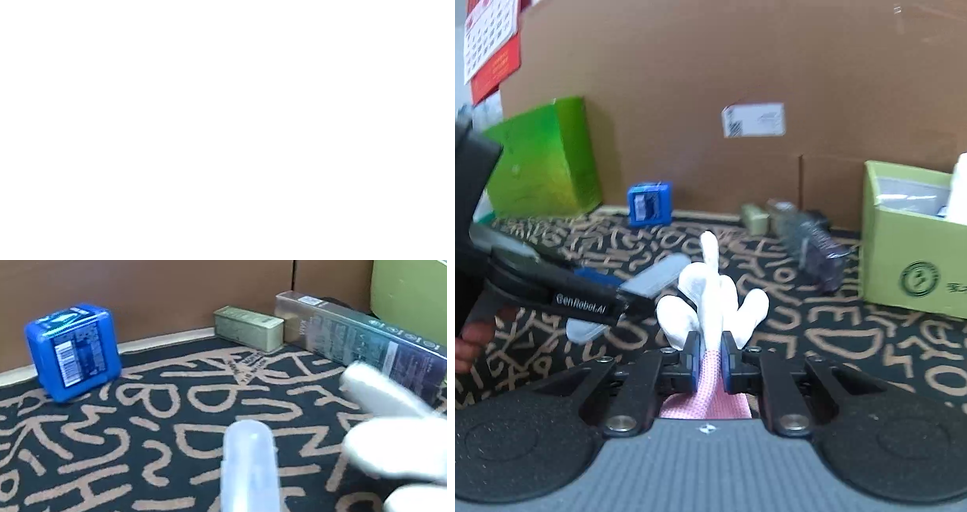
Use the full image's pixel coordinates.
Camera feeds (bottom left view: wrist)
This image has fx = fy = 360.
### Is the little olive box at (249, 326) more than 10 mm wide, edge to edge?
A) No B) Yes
B) Yes

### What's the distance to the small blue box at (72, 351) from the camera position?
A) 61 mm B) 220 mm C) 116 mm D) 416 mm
B) 220 mm

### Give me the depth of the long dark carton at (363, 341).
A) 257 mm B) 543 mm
A) 257 mm

